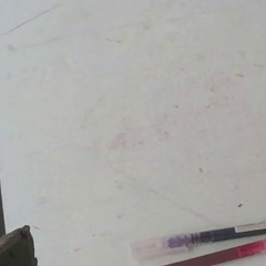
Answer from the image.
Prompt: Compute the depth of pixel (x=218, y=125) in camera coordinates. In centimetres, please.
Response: Approx. 40.7 cm

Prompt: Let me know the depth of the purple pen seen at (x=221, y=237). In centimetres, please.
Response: Approx. 36.6 cm

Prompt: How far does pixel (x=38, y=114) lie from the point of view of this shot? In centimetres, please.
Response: Approx. 43.1 cm

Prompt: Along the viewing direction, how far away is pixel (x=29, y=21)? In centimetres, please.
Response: Approx. 46.6 cm

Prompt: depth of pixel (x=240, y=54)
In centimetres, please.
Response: Approx. 42.9 cm

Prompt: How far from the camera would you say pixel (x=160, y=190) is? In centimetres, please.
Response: Approx. 39.2 cm

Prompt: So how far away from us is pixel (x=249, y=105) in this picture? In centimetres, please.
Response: Approx. 41.0 cm

